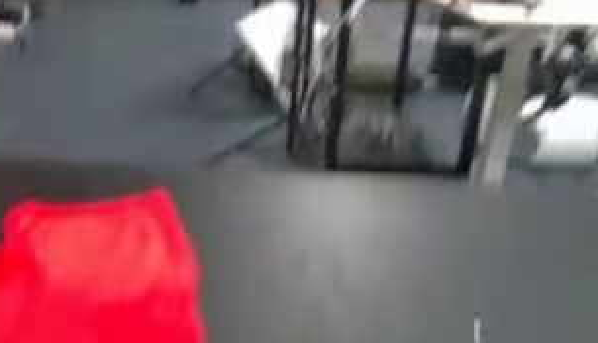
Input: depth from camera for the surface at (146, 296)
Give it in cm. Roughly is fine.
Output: The surface at (146, 296) sits about 46 centimetres away.
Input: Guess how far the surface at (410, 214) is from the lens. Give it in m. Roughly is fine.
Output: The camera is 0.65 metres from the surface at (410, 214).
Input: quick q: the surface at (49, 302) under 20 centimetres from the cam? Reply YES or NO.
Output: NO
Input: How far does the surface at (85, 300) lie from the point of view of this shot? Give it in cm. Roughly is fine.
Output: Estimated at 45 centimetres.
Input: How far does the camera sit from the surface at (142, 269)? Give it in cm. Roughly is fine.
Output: About 49 centimetres.
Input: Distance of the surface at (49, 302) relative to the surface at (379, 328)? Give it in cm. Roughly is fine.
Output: 24 centimetres
